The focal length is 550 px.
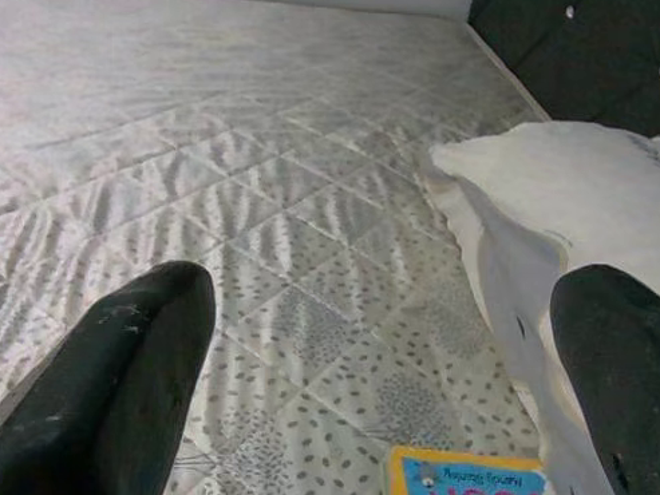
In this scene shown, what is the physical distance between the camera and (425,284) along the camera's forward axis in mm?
612

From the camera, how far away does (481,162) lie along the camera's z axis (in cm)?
62.0

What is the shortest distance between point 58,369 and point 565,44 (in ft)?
3.430

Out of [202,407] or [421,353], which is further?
[421,353]

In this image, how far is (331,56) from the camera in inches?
41.82

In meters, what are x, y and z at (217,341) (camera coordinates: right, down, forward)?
(-0.105, 0.088, 0.511)

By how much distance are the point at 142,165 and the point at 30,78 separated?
0.980 feet

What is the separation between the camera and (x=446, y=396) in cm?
50.1

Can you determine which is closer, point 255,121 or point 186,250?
point 186,250

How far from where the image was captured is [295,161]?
2.508 ft

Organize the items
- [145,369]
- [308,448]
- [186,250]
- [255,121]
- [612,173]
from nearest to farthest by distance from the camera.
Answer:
[145,369]
[308,448]
[612,173]
[186,250]
[255,121]

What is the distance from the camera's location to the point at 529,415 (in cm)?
49.6

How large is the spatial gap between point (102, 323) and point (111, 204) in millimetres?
615

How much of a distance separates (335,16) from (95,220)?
833mm

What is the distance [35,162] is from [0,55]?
328 mm

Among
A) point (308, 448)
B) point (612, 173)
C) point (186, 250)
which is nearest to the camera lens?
point (308, 448)

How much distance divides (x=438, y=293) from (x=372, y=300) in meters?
0.079

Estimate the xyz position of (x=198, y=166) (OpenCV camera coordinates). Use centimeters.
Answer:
(-17.2, -10.6, 72.4)

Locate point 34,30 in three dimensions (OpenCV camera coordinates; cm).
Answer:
(-51.8, -38.1, 98.0)

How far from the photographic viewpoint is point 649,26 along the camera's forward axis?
0.750m

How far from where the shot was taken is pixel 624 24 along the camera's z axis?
80.0 centimetres

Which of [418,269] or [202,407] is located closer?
[202,407]

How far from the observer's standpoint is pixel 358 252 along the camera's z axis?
2.089 ft
